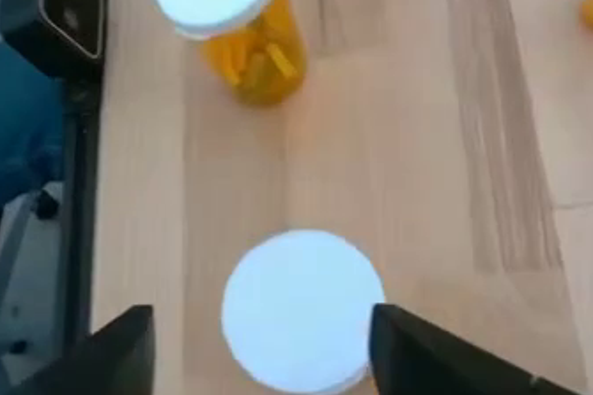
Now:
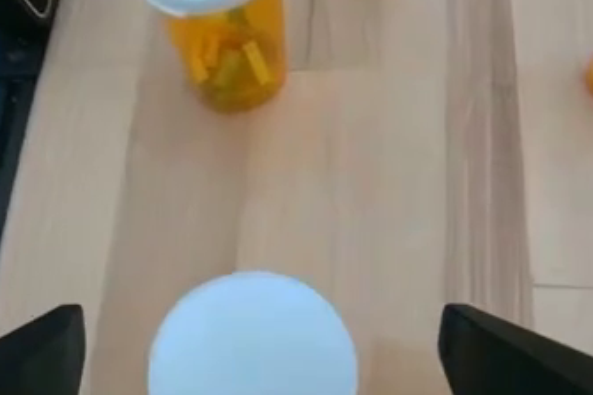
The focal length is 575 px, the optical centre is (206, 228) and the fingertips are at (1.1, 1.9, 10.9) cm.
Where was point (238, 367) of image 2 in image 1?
[290, 306]
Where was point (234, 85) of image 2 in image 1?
[263, 84]
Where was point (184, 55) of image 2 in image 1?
[217, 67]
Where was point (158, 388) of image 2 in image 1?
[231, 333]
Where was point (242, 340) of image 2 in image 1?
[290, 285]
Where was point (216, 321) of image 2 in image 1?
[268, 273]
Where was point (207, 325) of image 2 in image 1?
[261, 278]
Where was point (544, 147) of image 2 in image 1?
[548, 85]
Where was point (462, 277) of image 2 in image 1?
[488, 211]
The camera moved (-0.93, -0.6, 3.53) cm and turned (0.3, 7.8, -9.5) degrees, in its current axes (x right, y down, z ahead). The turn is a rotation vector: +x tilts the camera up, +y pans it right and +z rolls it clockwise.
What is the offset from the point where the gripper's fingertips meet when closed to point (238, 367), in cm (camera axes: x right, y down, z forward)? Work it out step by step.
In image 1: (290, 306)
Lens distortion: small
Corrected for the turn = (290, 306) rotated by (-0.3, -7.8, 9.5) degrees = (197, 315)
Shift in y = 315 − 367 = -52 px
Pixels from centre = 315 − 228 = 87 px
Depth = (focal length × move down − pixels from centre × move ahead) / shift = (575 × (-0.6) − 87 × 3.53) / (-52) = (-345 − 307.11) / (-52) = -652.11 / (-52) = 12.5 cm
Right of the camera = (x − centre x) × depth / focal length = (238 − 206) × 12.5 / 575 = 0.7 cm
Down from the camera = (y − centre y) × depth / focal length = (367 − 228) × 12.5 / 575 = 3.0 cm
From the fingertips = (right, down, depth) − fingertips = (0.7, 3.0, 12.5) − (1.1, 1.9, 10.9) = (-0.4, 1.1, 1.6) cm
Is that point where the fingertips would close? maybe
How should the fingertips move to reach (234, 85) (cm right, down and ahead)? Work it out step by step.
In image 1: (263, 84)
Lens distortion: small
Corrected for the turn = (263, 84) rotated by (-0.3, -7.8, 9.5) degrees = (207, 93)
Shift in x = 207 − 234 = -27 px
Pixels from centre = 207 − 206 = 1 px
Depth = (focal length × move right − pixels from centre × move ahead) / shift = (575 × (-0.93) − 1 × 3.53) / (-27) = (-534.75 − 3.53) / (-27) = -538.28 / (-27) = 19.9 cm
Right of the camera = (x − centre x) × depth / focal length = (234 − 206) × 19.9 / 575 = 1.0 cm
Down from the camera = (y − centre y) × depth / focal length = (85 − 228) × 19.9 / 575 = -4.9 cm
From the fingertips = (right, down, depth) − fingertips = (1.0, -4.9, 19.9) − (1.1, 1.9, 10.9) = (-0.1, -6.8, 9.0) cm
Is that point where the fingertips would close? no
